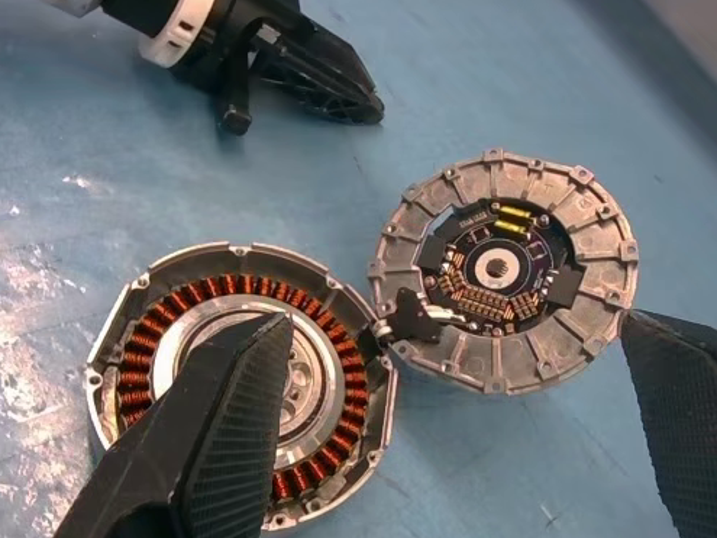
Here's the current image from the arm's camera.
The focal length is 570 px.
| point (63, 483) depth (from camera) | 16.9 centimetres |
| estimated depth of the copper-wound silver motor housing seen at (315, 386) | 18.3 centimetres |
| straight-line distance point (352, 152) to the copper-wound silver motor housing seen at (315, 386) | 13.9 centimetres |
